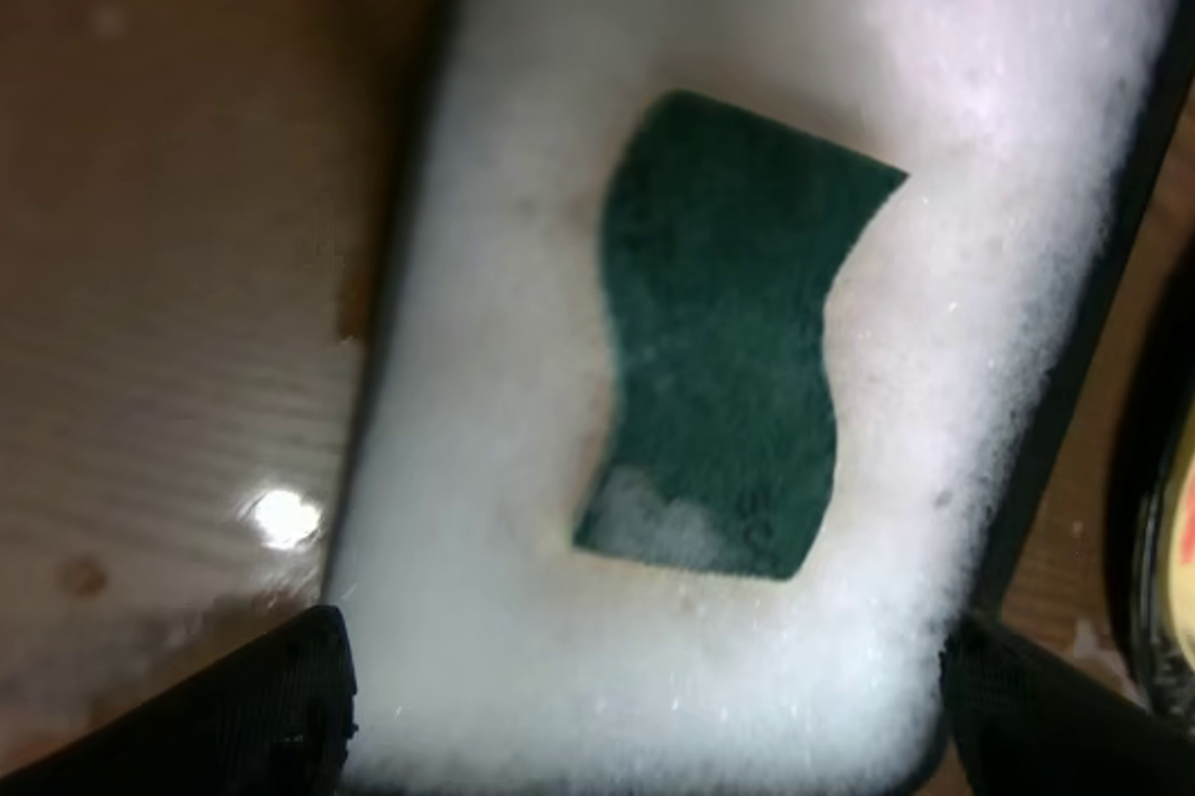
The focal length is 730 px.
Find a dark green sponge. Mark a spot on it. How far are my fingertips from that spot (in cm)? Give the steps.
Where the fingertips would meet: at (642, 651), depth ~ 9.5 cm
Dark green sponge: at (740, 205), depth ~ 17.7 cm
Ahead = object depth - fingertip depth = 17.7 - 9.5 = 8.2 cm
Right of the fingertips ~ 2.3 cm
Down from the fingertips ~ -7.9 cm
Straight-line distance = sqrt(ahead**2 + right**2 + down**2) = sqrt(8.2**2 + 2.3**2 + (-7.9)**2) = 11.6 cm
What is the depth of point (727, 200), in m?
0.18
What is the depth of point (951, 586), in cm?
22.2
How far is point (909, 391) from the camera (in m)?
0.21
